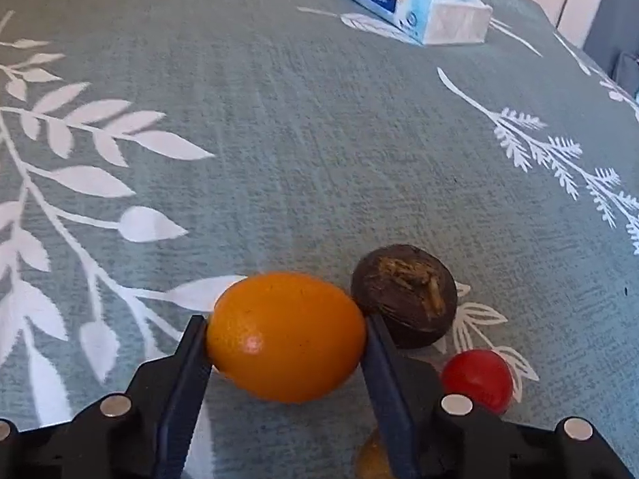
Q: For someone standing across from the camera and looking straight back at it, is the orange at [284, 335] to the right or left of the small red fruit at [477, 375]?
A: right
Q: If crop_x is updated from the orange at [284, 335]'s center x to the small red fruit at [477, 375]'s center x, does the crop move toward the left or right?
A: right
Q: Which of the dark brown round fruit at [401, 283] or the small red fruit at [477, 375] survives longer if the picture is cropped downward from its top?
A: the small red fruit
